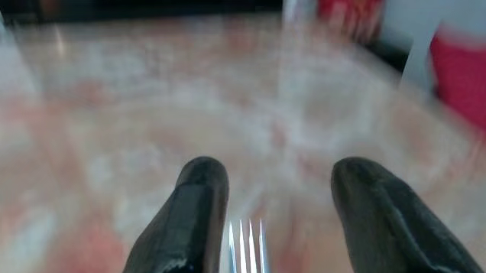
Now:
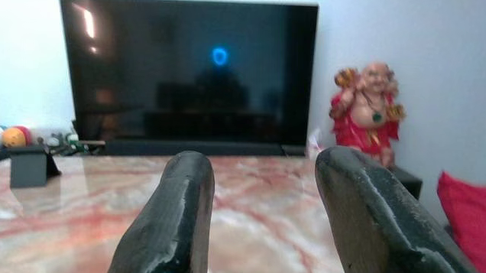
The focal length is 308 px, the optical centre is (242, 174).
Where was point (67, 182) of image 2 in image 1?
out of view
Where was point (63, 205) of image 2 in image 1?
out of view
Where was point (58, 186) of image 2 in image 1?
out of view
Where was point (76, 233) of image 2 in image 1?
out of view
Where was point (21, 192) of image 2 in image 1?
out of view
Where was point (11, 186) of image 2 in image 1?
out of view
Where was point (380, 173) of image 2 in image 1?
on the gripper
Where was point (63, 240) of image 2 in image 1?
out of view
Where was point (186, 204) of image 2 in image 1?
on the gripper
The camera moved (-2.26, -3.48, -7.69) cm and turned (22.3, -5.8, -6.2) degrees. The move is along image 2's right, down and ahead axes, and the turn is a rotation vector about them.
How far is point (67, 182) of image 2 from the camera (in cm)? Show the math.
Match in image 1: out of view, so can't triangulate
Depth ≈ 63.9 cm
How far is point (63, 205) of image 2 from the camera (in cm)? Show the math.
Match in image 1: out of view, so can't triangulate
Depth ≈ 52.8 cm
